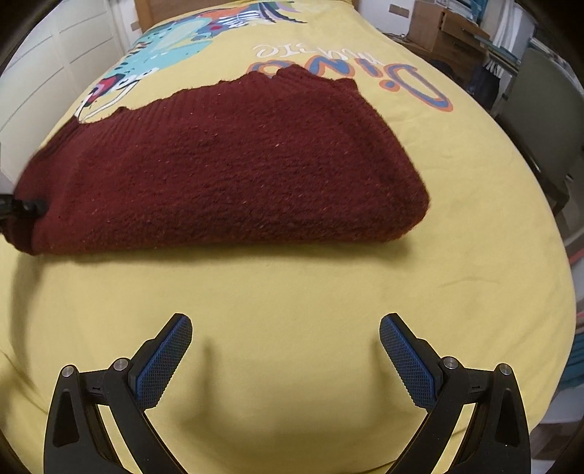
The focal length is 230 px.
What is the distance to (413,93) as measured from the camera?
0.247 meters

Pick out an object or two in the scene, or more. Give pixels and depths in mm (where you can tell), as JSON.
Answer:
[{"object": "garment", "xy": [233, 171], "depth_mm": 147}, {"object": "grey chair", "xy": [540, 120]}]

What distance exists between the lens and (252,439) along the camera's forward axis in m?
0.102

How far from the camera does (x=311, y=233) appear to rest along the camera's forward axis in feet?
0.469

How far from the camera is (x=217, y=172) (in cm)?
14.7

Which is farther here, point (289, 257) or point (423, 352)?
point (289, 257)

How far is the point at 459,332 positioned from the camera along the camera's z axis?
124 mm

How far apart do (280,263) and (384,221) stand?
74 millimetres

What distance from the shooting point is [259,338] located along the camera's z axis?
13.1cm

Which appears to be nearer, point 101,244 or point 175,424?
point 175,424

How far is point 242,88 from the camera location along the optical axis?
0.627ft

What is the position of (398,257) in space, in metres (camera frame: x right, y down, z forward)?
(0.079, 0.007, 0.149)

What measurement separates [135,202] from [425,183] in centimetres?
25.0

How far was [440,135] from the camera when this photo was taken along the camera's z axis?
205 millimetres

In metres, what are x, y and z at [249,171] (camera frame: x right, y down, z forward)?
(-0.026, -0.052, 0.146)

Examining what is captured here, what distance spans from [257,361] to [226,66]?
43.6 cm

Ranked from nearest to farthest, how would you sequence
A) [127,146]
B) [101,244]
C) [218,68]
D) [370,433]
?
1. [370,433]
2. [101,244]
3. [127,146]
4. [218,68]

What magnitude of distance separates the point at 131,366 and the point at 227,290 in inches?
3.40
